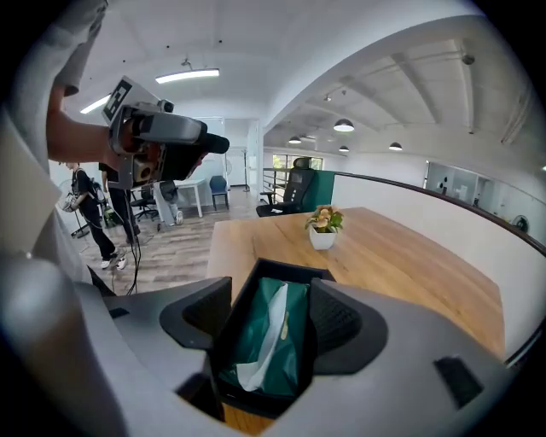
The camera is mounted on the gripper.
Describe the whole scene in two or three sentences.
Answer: A wide-angle view shows a bright indoor space with a wooden table, a small potted plant and office chairs. In front, a gripper's dark jaws are around a black container with a green and white item inside. At the left, an arm is near another handheld device, and a person stands in the background.
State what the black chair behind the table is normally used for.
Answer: Sitting on
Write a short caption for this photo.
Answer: Gripper at a wooden office table
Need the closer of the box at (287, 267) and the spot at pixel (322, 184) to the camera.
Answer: The box at (287, 267).
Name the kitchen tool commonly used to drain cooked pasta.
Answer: A colander
